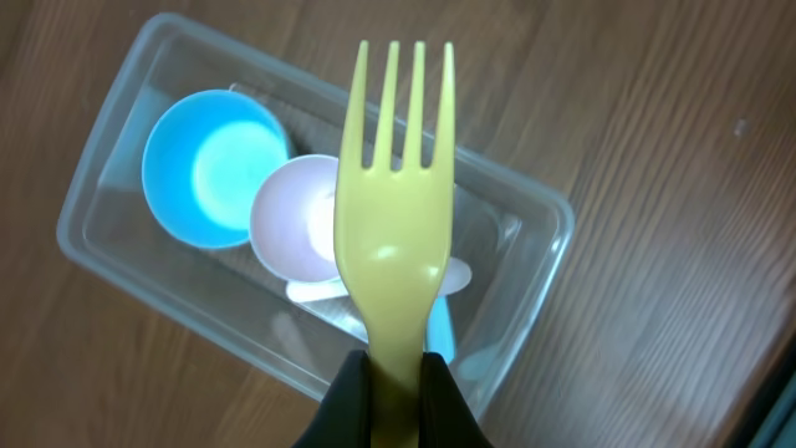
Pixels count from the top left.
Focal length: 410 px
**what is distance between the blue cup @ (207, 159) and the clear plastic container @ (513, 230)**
27.3 centimetres.

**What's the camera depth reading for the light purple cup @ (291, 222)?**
23.7 centimetres.

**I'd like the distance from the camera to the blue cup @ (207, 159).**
35.5 centimetres.

